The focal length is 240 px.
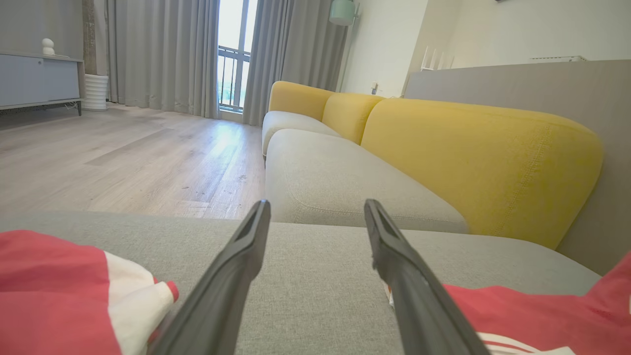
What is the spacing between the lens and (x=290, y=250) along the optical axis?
0.32 metres

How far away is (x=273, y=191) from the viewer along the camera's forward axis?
0.76 metres

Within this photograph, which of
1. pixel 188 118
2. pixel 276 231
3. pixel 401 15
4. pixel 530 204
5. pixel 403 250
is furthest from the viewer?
pixel 188 118

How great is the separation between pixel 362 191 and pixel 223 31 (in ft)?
11.43

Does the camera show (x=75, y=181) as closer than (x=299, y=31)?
Yes

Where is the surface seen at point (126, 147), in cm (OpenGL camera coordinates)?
(-128.5, 27.6, -160.5)

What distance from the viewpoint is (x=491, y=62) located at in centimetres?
137.2

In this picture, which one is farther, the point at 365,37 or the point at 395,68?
the point at 365,37

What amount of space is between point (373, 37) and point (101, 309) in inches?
112.59

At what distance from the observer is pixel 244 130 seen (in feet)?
9.66

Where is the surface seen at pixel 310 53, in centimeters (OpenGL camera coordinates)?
(-7.0, 184.1, -327.4)

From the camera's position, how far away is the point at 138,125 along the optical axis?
2.20 meters

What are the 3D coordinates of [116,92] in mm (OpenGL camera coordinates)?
(-2519, 1208, -2949)

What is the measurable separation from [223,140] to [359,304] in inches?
91.59

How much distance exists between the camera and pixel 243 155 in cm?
197.1

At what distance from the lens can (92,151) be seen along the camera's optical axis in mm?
1430

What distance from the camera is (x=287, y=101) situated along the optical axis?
2.62 metres

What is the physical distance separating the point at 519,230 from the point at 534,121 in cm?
30.6

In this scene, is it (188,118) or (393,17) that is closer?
(393,17)

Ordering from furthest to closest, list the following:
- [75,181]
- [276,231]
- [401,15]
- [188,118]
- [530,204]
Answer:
1. [188,118]
2. [401,15]
3. [75,181]
4. [530,204]
5. [276,231]

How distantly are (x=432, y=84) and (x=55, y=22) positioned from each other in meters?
3.23

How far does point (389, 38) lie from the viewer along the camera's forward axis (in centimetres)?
206.3

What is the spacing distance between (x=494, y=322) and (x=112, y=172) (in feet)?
5.27
